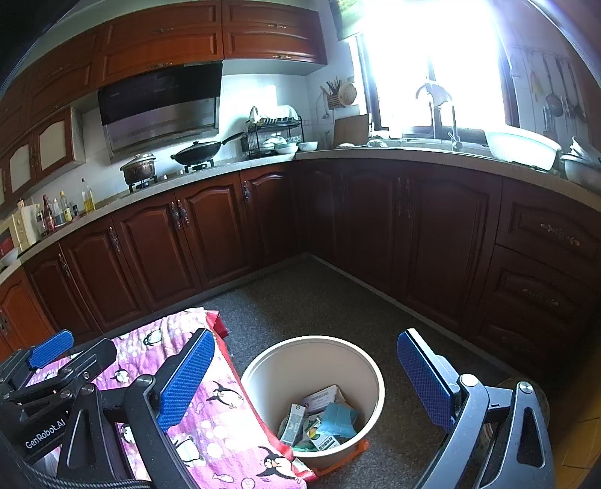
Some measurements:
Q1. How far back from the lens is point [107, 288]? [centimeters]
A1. The depth is 101.0 centimeters.

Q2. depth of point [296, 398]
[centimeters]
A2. I'd say 55.7 centimeters.

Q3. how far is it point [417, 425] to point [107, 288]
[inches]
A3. About 65.5 inches, straight-line.

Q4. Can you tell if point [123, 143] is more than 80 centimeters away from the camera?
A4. yes

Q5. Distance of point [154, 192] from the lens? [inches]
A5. Approximately 40.0 inches.

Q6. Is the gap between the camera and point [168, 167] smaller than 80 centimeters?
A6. no

